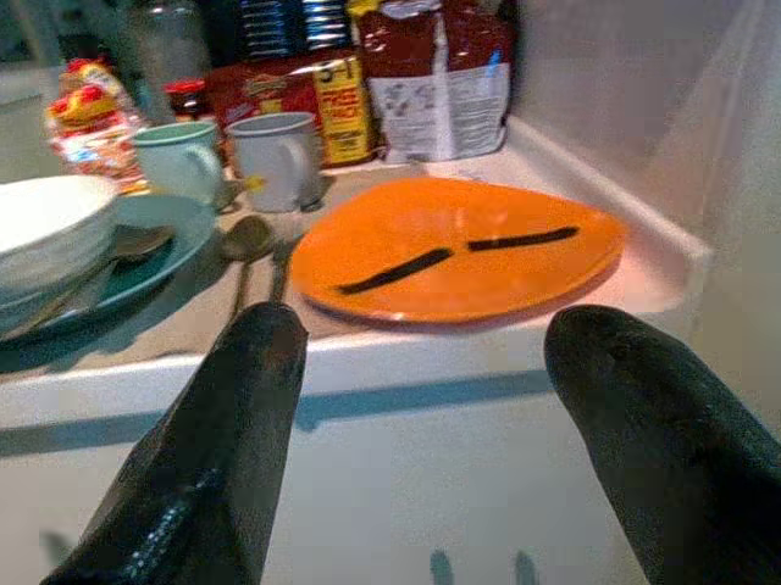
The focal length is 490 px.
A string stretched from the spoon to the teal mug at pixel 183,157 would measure 0.11 m.
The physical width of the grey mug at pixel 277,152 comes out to 0.07 m.
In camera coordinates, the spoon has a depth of 0.39 m.
